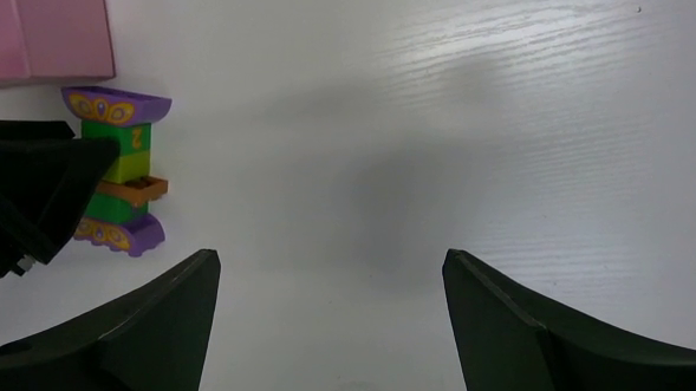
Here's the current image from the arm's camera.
Input: do the fingertips undershoot the wider pink bin at column 30, row 19 when the gripper goes 8 cm forward?
Output: Yep
Input: Answer up or down. In the frame, which way is the purple patterned brick at column 111, row 106 from the wider pink bin at column 30, row 19?
Output: Down
Input: Horizontally speaking, does the purple patterned brick at column 111, row 106 need to move left or right to be in the middle of the image?
Output: Right
Input: Based on this photo, does the wider pink bin at column 30, row 19 appear right of the end effector?
Output: Nope
